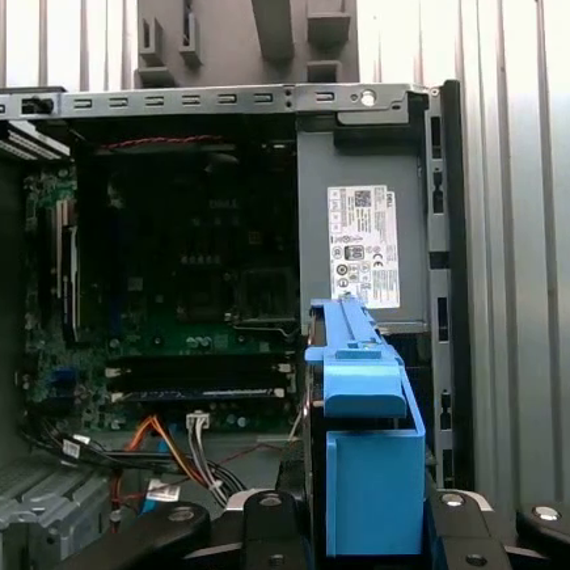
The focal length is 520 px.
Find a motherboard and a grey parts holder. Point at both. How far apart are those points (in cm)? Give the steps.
Motherboard: pixel (161, 254), depth ≈ 46.6 cm
Grey parts holder: pixel (247, 38), depth ≈ 48.8 cm
Difference across the image ≈ 21.7 cm
Depth difference = 48.8 − 46.6 = 2.2 cm
Distance = √(difference across the image² + depth difference²) = √(21.7² + 2.2²) = 21.8 cm
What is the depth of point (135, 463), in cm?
40.2
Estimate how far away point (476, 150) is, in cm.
49.2
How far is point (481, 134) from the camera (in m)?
0.49
